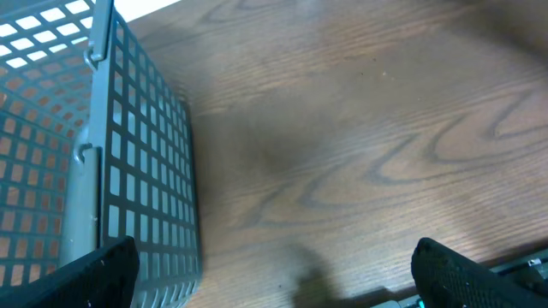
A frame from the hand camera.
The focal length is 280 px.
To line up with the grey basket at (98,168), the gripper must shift left.
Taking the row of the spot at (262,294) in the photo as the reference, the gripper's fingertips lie above it.
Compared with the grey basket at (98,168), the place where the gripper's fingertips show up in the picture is lower.
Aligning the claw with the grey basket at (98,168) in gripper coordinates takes 131 mm to the left and 26 mm down.
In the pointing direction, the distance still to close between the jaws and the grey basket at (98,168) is 107 mm.
